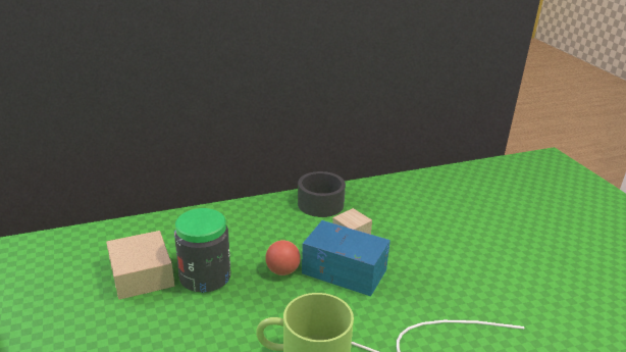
**Question:** Find the distance between pixel (335, 108) and the camera. Round it.
**Answer:** 133 centimetres

**Question:** What depth does the camera see the mug seen at (313, 324) at? Round it.
**Answer:** 82 centimetres

**Question:** What is the distance between the camera and the box seen at (140, 264)? Round it.
**Answer:** 89 centimetres

**Question:** How much further from the camera does pixel (459, 254) appear to be than pixel (272, 347)? Round it.
**Answer:** 23 centimetres

**Question:** What depth does the camera see pixel (358, 292) at? Round it.
**Answer:** 91 centimetres

**Question:** How far from the camera would you say pixel (177, 152) is? Round it.
**Answer:** 125 centimetres

**Question:** What's the range from the camera to pixel (129, 228)? Round it.
**Answer:** 105 centimetres

